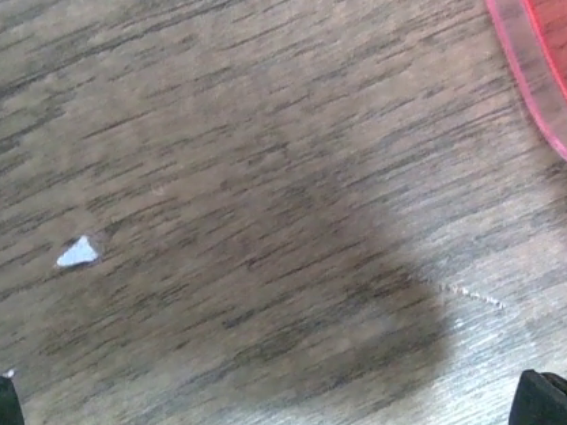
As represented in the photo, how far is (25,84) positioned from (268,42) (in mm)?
46

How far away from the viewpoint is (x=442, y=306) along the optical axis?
11.2 cm

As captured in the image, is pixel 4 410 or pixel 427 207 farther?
pixel 427 207

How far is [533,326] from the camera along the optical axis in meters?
0.116

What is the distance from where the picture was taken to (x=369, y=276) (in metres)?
0.109

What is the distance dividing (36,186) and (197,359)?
0.046 metres

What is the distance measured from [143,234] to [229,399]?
0.039 metres

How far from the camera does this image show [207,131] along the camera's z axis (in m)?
0.101

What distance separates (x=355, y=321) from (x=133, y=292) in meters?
0.045

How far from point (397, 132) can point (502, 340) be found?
1.98 inches

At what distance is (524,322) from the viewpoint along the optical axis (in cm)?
11.5

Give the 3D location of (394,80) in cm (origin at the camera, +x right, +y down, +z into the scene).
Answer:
(2.2, -2.6, 10.5)

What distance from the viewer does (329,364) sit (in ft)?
0.364

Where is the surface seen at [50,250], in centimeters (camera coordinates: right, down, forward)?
(-4.5, 0.7, 10.1)

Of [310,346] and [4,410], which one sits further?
[310,346]

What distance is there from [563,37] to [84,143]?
96 millimetres

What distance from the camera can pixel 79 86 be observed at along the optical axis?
9.7 cm

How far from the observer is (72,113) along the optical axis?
9.8 cm

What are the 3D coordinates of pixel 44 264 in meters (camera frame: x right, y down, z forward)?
(-0.046, 0.010, 0.101)

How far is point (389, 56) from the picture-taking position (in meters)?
0.104
